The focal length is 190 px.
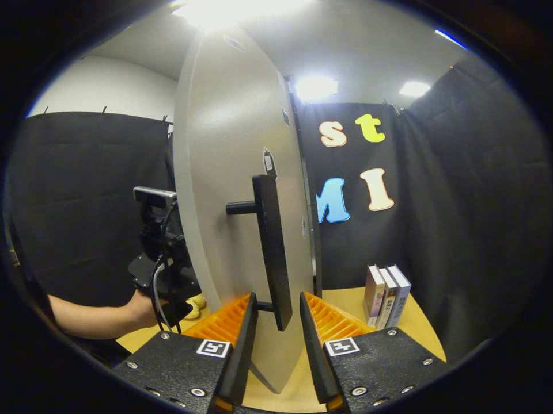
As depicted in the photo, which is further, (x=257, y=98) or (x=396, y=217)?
(x=396, y=217)

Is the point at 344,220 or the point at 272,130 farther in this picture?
the point at 344,220

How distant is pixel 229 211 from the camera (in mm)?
127

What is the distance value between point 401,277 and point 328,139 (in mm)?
1095

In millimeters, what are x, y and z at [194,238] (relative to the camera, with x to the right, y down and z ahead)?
(-50, 21, 102)

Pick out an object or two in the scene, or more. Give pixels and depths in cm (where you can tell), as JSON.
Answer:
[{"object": "door", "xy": [230, 172], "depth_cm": 13.7}, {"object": "forearm", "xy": [91, 319]}, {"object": "wooden table", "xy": [345, 302], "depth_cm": 63.8}]

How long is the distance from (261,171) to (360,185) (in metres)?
0.971

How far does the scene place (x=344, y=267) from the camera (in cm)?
89.4

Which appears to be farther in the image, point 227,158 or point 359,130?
point 359,130

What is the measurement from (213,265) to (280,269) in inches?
2.14

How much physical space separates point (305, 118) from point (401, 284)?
1.397m

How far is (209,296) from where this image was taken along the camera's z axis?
0.106 metres

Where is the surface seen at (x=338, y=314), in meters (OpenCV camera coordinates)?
(0.038, 0.074, 0.090)

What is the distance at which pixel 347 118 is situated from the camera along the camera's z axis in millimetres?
1224

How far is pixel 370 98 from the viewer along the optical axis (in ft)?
4.055

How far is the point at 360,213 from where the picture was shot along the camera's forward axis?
0.955 metres

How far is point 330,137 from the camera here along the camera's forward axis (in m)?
1.190
